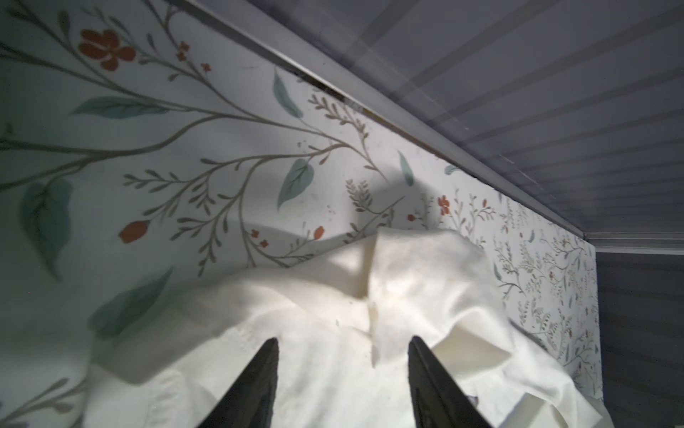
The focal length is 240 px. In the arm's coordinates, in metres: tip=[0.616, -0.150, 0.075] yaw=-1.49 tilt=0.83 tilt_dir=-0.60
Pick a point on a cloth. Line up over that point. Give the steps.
Cloth: pixel (343, 308)
Where the gripper would land: (293, 326)
Gap right in the picture ~ 0.028 m
Gap up in the picture ~ 0.006 m
Picture right, in the arm's axes = (cos(yaw), sin(yaw)) = (cos(-1.49), sin(-1.49)) = (0.081, -0.997)
Picture up, in the arm's axes = (-sin(yaw), cos(yaw)) = (0.997, 0.081)
Move = gap right * picture right + gap up * picture up = 0.028 * (0.081, -0.997) + 0.006 * (0.997, 0.081) = (0.008, -0.027) m
Target = tip + move = (0.616, -0.150) + (0.008, -0.027) = (0.624, -0.177) m
Distance to move = sqrt(0.008**2 + (-0.027)**2) = 0.028 m
Lined up before the move (within 0.02 m)? 0.028 >= 0.02, so no
